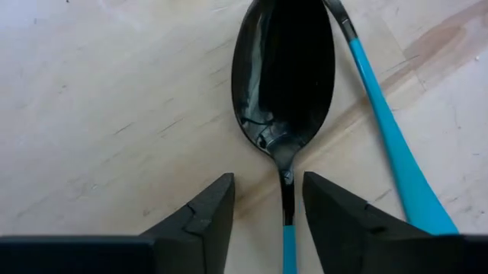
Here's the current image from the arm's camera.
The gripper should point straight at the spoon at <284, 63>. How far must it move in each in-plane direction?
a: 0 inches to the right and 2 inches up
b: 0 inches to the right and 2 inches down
a
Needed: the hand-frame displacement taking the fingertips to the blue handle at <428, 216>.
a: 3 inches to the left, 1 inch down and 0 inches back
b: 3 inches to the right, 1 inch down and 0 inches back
b
